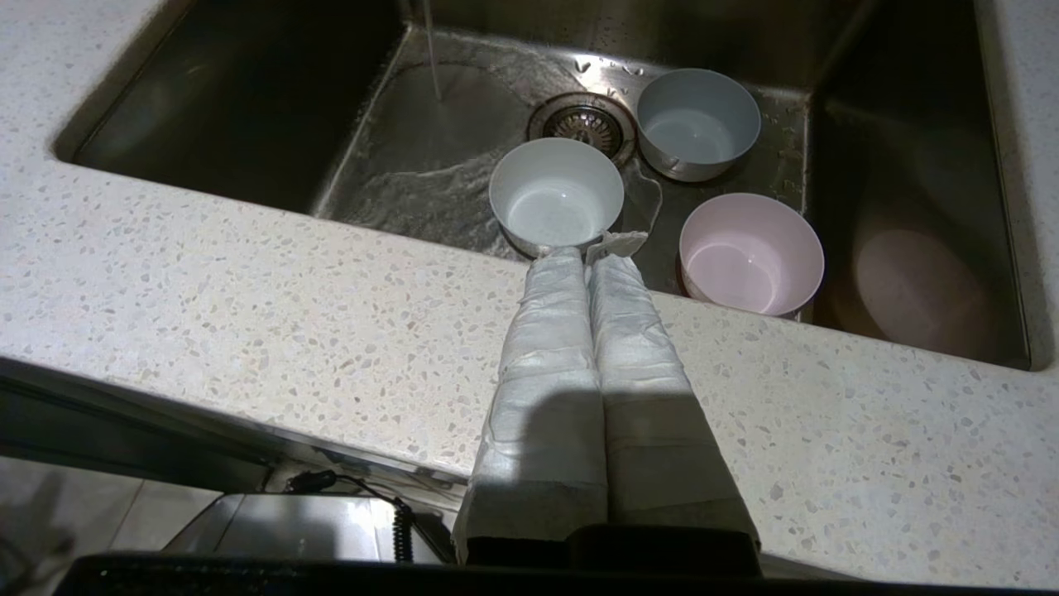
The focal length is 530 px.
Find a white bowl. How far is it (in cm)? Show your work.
Position in the image: (556, 195)
Edge pixels: (490, 206), (622, 180)
Apparent span = √((622 − 490)² + (206 − 180)²) = 135 px
Physical span ≈ 12.8 cm
Depth = focal length × physical span / apparent span = 530 × 12.8 / 135 = 50.3 cm
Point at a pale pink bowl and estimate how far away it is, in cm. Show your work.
Position in the image: (750, 254)
Edge pixels: (680, 237), (824, 269)
Apparent span = √((824 − 680)² + (269 − 237)²) = 148 px
Physical span ≈ 13.3 cm
Depth = focal length × physical span / apparent span = 530 × 13.3 / 148 = 47.6 cm
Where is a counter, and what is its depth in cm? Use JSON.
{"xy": [249, 282], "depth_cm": 23.6}
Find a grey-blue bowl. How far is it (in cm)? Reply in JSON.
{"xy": [697, 122], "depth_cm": 57.6}
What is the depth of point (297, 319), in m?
0.23
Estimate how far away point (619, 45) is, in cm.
59.8
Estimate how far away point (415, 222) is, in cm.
53.2
